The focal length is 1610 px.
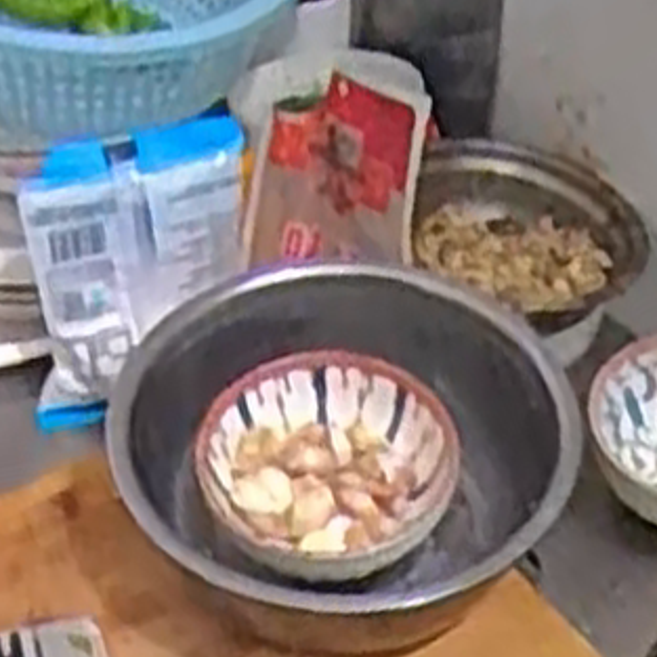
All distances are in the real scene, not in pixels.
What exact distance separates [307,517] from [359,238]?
146 mm

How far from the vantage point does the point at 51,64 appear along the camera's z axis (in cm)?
77.3

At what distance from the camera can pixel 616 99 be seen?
82.9 centimetres

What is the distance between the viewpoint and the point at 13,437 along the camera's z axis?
857 millimetres

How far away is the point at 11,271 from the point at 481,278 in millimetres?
250

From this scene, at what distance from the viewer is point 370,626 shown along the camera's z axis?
2.304ft

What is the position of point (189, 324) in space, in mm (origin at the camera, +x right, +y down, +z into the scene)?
(-65, -2, 760)

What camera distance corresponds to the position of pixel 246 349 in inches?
30.80

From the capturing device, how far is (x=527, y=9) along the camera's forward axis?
87.0 centimetres

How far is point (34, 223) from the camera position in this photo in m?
0.793

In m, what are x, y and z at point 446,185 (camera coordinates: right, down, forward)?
(0.063, -0.076, 0.866)

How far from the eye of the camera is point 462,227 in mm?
861

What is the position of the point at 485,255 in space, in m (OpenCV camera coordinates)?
(0.084, -0.039, 0.859)

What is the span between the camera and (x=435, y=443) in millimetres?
750

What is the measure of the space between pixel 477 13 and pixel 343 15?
0.078m
